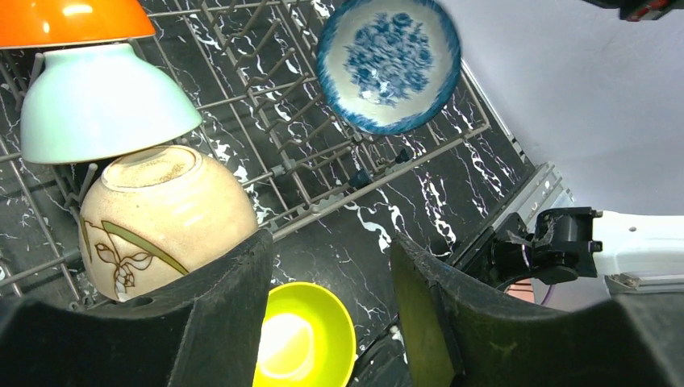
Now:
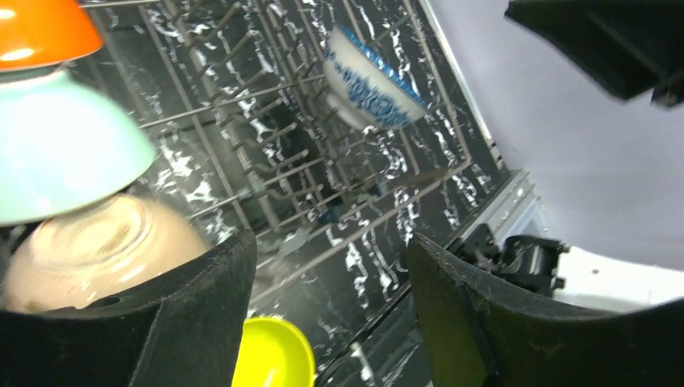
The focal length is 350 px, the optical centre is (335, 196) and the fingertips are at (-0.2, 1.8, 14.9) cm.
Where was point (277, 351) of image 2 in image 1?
[318, 325]
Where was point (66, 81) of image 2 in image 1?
[128, 52]
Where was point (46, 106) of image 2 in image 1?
[113, 68]
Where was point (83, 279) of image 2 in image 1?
[148, 196]
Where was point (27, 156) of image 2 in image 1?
[100, 105]
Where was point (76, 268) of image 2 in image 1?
[142, 188]
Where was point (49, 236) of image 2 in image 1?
[118, 172]
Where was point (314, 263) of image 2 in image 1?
[347, 243]
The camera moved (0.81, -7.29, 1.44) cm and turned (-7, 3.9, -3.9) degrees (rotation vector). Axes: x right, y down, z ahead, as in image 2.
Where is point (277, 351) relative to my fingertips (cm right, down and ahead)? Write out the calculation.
Same point in image 1: (318, 325)
Lens distortion: small
With the camera's turn undone = (318, 325) rotated by (7, -3.9, 3.9) degrees = (288, 277)
Parallax in y = 277 − 351 = -74 px
Pixels from centre = 277 − 196 = 81 px
Depth = (focal length × move down − pixels from centre × move ahead) ÷ parallax = (350 × (-7.29) − 81 × 1.44) ÷ (-74) = (-2551.5 − 116.64) ÷ (-74) = -2668.14 ÷ (-74) = 36.1 cm
Right of the camera = (x − centre x) × depth ÷ focal length = (277 − 335) × 36.1 ÷ 350 = -6.0 cm
Down from the camera = (y − centre y) × depth ÷ focal length = (351 − 196) × 36.1 ÷ 350 = 16.0 cm
Offset = (right, down, depth) − fingertips = (-6.0, 16.0, 36.1) − (-0.2, 1.8, 14.9) = (-5.8, 14.2, 21.2) cm
Between the fingers? no
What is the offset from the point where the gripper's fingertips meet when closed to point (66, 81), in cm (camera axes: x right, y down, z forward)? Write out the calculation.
Same point in image 1: (128, 52)
Lens distortion: small
With the camera's turn undone = (128, 52) rotated by (7, -3.9, 3.9) degrees = (92, -26)
Parallax in y = -26 − 81 = -107 px
Pixels from centre = -26 − 196 = -222 px
Depth = (focal length × move down − pixels from centre × move ahead) ÷ parallax = (350 × (-7.29) − (-222) × 1.44) ÷ (-107) = (-2551.5 − (-319.68)) ÷ (-107) = -2231.82 ÷ (-107) = 20.9 cm
Right of the camera ≈ -16.4 cm
Down from the camera ≈ -7.0 cm
Offset = (right, down, depth) − fingertips = (-16.4, -7.0, 20.9) − (-0.2, 1.8, 14.9) = (-16.2, -8.8, 6.0) cm
Between the fingers? no
